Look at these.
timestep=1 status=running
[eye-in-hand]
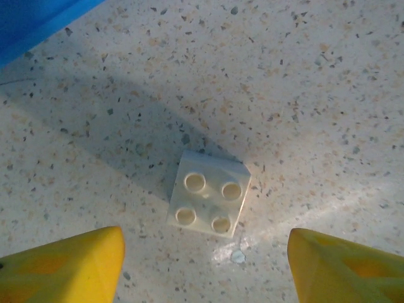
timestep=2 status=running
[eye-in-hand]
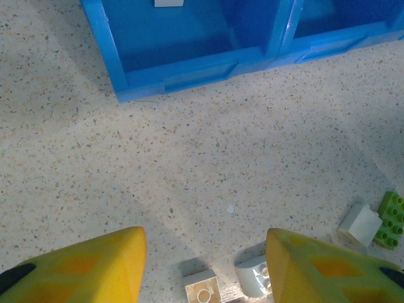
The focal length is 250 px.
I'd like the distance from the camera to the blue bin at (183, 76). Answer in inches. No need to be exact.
Looking through the camera, the blue bin at (183, 76) is about 9 inches away.
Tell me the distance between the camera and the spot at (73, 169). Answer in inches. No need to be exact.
The distance from the camera to the spot at (73, 169) is 9 inches.
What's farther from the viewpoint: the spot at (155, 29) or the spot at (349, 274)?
In terms of distance to the camera, between the spot at (155, 29) and the spot at (349, 274) the larger belongs to the spot at (155, 29).
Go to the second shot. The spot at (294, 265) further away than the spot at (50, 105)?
no
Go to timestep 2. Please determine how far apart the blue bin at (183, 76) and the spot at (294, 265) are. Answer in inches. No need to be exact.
The direct distance between the blue bin at (183, 76) and the spot at (294, 265) works out to 7 inches.
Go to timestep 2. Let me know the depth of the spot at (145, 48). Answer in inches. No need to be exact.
Along the camera's viewing axis, the spot at (145, 48) is 10 inches out.
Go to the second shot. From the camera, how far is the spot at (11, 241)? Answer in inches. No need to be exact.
The spot at (11, 241) sits 9 inches from the camera.
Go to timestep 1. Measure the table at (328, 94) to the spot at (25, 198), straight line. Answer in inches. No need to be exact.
The Euclidean distance from the table at (328, 94) to the spot at (25, 198) measures 6 inches.
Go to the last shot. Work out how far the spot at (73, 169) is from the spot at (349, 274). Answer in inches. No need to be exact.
As the crow flies, the spot at (73, 169) to the spot at (349, 274) is 9 inches.
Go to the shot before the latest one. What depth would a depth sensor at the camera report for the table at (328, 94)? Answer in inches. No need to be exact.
By my estimate, the table at (328, 94) is 5 inches from the camera.
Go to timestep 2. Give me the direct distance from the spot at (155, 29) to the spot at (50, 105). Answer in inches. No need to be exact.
The distance from the spot at (155, 29) to the spot at (50, 105) is 5 inches.
